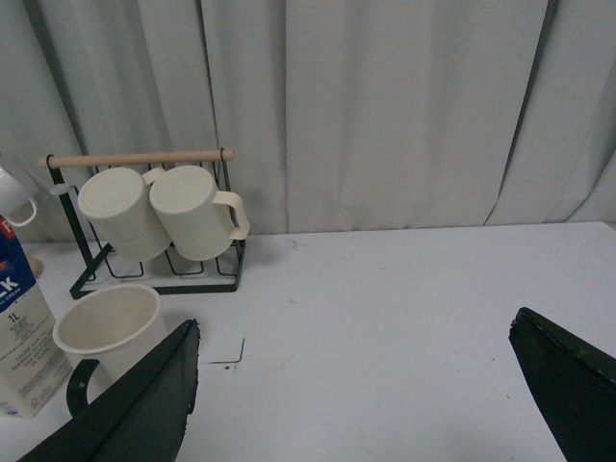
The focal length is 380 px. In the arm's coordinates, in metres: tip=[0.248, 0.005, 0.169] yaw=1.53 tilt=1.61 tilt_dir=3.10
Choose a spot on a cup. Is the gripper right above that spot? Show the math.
Cup: at (108, 326)
Going straight down, the gripper lands: below the picture
Gap right in the picture ≈ -0.226 m
Gap up in the picture ≈ 0.231 m
Picture right, in the arm's axes = (cos(yaw), sin(yaw)) = (cos(1.53), sin(1.53)) = (0.041, 0.999)
Picture up, in the arm's axes = (-sin(yaw), cos(yaw)) = (-0.999, 0.041)
Move = gap right × picture right + gap up × picture up = -0.226 × (0.041, 0.999) + 0.231 × (-0.999, 0.041) = (-0.240, -0.216) m
New position = tip + move = (0.248, 0.005) + (-0.240, -0.216) = (0.008, -0.211) m
Length of the move = √((-0.240)² + (-0.216)²) = 0.323 m
Lined up (within 0.02 m)? 0.323 ≥ 0.02, so no
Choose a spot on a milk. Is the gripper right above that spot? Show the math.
Milk: at (21, 326)
Going straight down, the gripper lands: below the picture
Gap right in the picture ≈ -0.276 m
Gap up in the picture ≈ 0.188 m
Picture right, in the arm's axes = (cos(yaw), sin(yaw)) = (cos(1.53), sin(1.53)) = (0.041, 0.999)
Picture up, in the arm's axes = (-sin(yaw), cos(yaw)) = (-0.999, 0.041)
Move = gap right × picture right + gap up × picture up = -0.276 × (0.041, 0.999) + 0.188 × (-0.999, 0.041) = (-0.199, -0.268) m
New position = tip + move = (0.248, 0.005) + (-0.199, -0.268) = (0.049, -0.263) m
Length of the move = √((-0.199)² + (-0.268)²) = 0.334 m
Lined up (within 0.02 m)? 0.334 ≥ 0.02, so no
